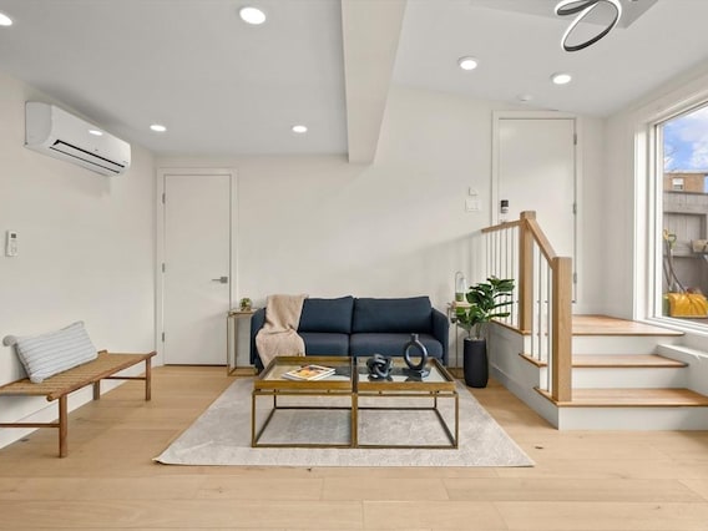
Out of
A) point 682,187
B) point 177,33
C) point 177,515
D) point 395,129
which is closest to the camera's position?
point 177,515

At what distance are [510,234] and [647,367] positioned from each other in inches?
63.6

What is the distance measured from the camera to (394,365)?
3.07m

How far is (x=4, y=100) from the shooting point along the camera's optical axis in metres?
2.66

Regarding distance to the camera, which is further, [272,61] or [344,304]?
[344,304]

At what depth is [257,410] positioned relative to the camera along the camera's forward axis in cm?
325

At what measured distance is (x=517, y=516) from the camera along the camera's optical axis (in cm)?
193

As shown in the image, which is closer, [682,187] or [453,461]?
[453,461]

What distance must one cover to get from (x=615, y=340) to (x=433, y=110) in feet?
9.46

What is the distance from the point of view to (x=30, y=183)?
286cm

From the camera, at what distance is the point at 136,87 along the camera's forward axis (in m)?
2.97

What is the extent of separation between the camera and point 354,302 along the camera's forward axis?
4481 millimetres

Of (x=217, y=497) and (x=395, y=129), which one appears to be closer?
(x=217, y=497)

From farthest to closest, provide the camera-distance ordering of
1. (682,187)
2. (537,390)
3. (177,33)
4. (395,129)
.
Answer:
(395,129) → (682,187) → (537,390) → (177,33)

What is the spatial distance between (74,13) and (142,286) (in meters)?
2.87

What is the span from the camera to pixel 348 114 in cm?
319

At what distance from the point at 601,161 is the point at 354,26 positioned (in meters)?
3.66

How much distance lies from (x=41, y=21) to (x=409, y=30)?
2463 millimetres

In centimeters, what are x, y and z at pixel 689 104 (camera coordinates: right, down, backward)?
(281, -135, -357)

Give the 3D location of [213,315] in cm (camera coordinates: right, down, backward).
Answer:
(-157, 56, -470)

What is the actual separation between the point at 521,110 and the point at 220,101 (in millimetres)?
3164

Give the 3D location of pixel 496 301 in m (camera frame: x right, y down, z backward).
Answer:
(1.47, 0.37, -4.36)

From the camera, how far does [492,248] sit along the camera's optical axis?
14.9ft
